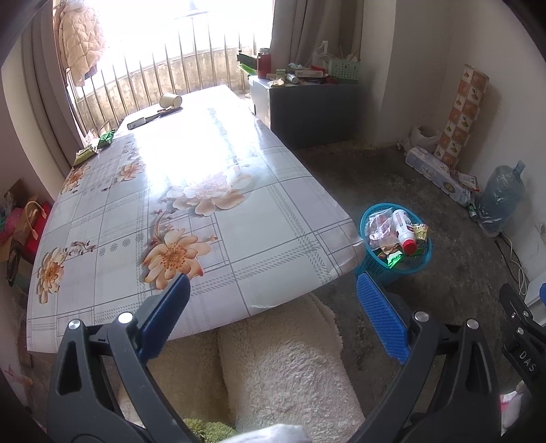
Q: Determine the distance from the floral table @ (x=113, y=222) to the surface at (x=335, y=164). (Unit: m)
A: 1.096
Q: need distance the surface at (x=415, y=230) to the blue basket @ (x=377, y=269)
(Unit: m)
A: 0.194
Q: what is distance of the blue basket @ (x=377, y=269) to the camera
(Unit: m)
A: 0.543
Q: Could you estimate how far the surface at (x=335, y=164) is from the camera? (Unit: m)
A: 1.126
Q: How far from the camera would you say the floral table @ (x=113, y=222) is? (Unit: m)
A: 0.265
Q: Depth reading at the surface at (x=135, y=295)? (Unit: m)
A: 0.192
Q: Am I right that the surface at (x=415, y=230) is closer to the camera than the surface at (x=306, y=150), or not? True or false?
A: True
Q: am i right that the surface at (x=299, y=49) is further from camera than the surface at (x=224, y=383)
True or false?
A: True
